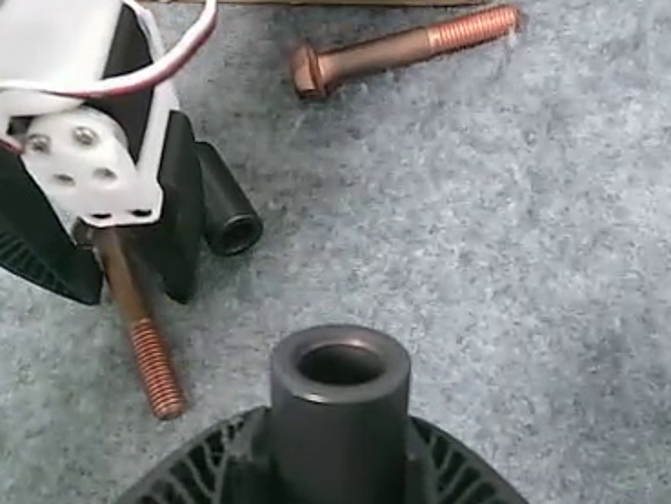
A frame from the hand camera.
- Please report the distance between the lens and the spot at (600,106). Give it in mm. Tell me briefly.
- The camera is separated from the spot at (600,106) by 251 millimetres.
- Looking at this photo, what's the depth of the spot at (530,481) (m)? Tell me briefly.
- The distance between the lens and the spot at (530,481) is 0.211 metres.
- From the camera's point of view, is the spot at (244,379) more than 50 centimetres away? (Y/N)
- N
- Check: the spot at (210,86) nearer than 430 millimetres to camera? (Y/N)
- Y
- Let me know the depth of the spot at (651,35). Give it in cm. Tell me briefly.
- Along the camera's viewing axis, the spot at (651,35) is 25.8 centimetres out.
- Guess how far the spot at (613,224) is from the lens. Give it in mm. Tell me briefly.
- From the viewpoint of this photo, the spot at (613,224) is 235 millimetres away.
